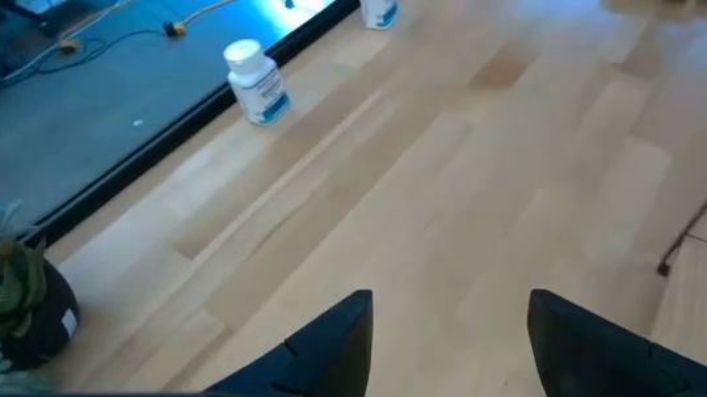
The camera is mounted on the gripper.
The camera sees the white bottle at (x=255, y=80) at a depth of 459 mm.
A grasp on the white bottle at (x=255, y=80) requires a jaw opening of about 55 mm.
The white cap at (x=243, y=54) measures 39 mm across.
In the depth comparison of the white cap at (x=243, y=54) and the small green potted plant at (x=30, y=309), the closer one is the small green potted plant.
